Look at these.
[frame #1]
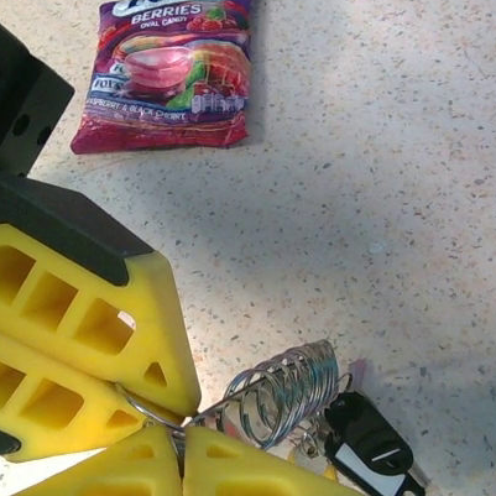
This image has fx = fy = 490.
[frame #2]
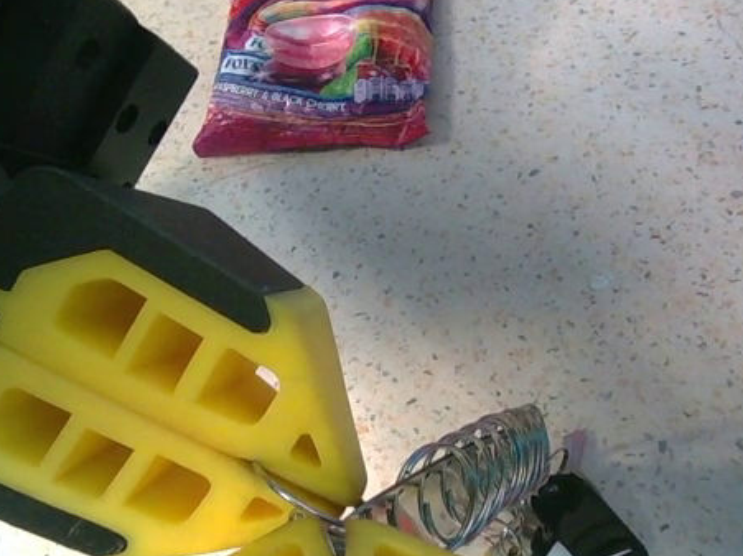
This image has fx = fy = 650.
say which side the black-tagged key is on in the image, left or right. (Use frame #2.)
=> right
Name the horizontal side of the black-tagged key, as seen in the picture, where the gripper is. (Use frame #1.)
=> left
